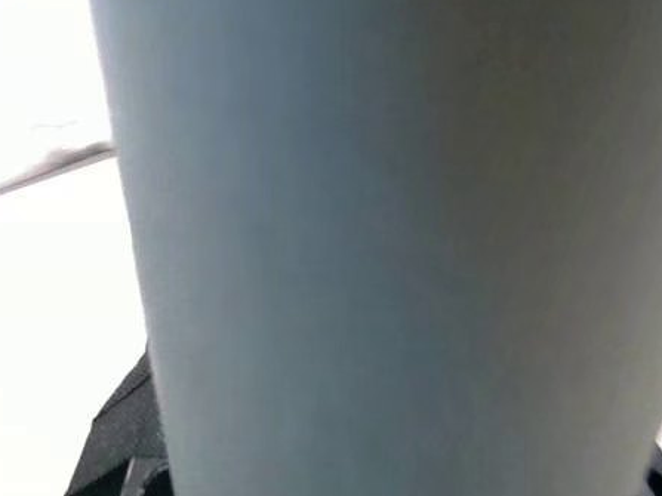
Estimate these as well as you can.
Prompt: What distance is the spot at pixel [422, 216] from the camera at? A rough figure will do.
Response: 4 cm

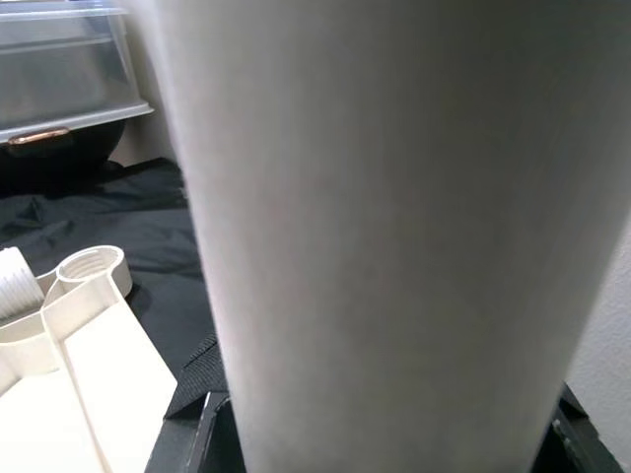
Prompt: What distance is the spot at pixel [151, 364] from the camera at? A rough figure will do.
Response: 25 cm

